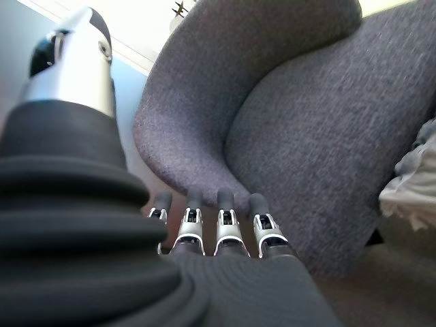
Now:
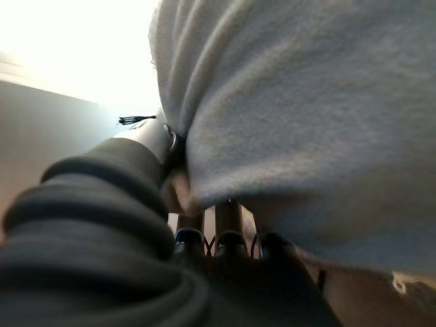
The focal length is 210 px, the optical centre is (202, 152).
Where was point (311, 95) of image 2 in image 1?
out of view
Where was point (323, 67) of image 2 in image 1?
out of view
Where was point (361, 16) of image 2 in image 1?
out of view
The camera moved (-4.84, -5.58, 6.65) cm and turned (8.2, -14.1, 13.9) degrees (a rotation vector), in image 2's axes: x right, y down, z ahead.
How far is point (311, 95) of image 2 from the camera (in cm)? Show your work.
Match in image 1: out of view, so can't triangulate
Estimated depth ≈ 6.2 cm
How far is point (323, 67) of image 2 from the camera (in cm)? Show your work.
Match in image 1: out of view, so can't triangulate
Estimated depth ≈ 5.9 cm
